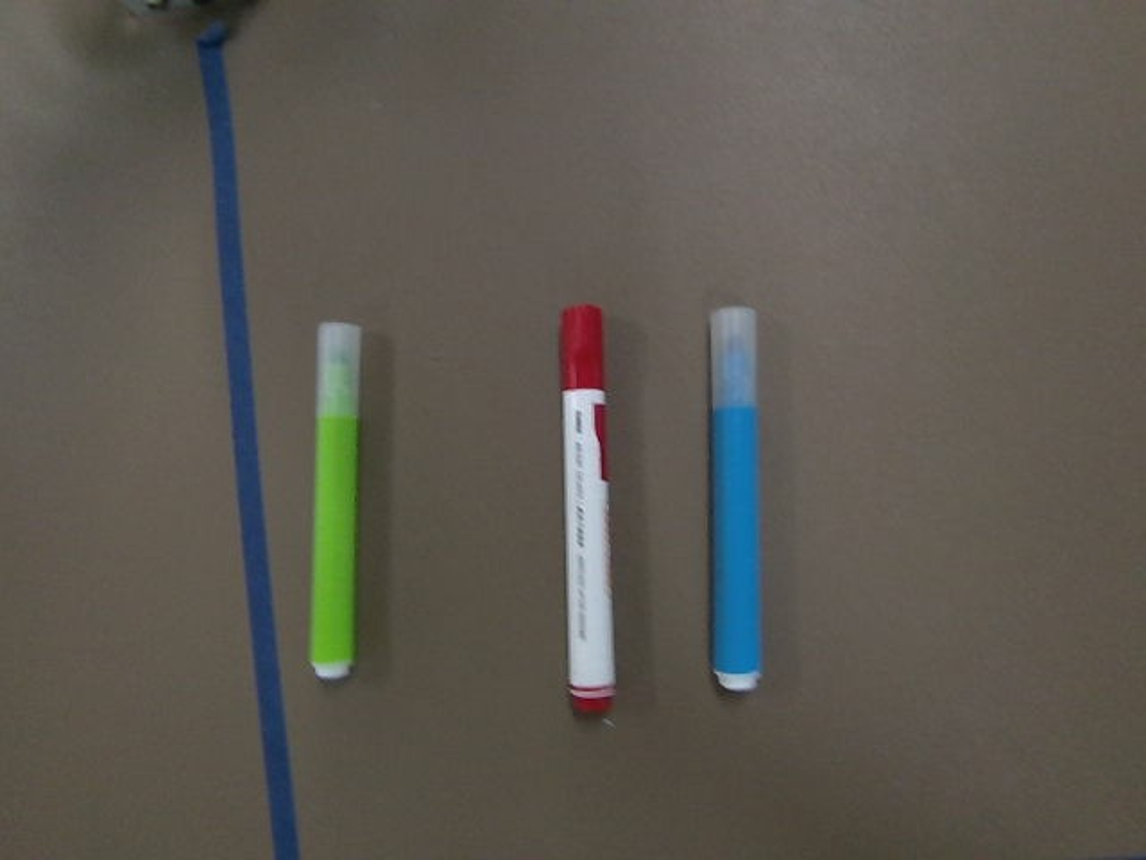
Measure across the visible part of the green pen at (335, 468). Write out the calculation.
True size ~ 13.1 cm
Edges: (331, 678), (339, 323)
Apparent size = sqrt((339 - 331)**2 + (678 - 323)**2) = 355 px
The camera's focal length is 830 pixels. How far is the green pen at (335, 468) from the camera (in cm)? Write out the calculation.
Depth = focal length * true size / apparent size = 830 * 13.1 / 355 = 30.6 cm
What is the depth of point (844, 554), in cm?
28.8
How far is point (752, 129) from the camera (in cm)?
30.4
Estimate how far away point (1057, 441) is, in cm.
28.1
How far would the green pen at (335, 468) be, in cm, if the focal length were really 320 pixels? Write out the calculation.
Depth = focal length * true size / apparent size = 320 * 13.1 / 355 = 11.8 cm
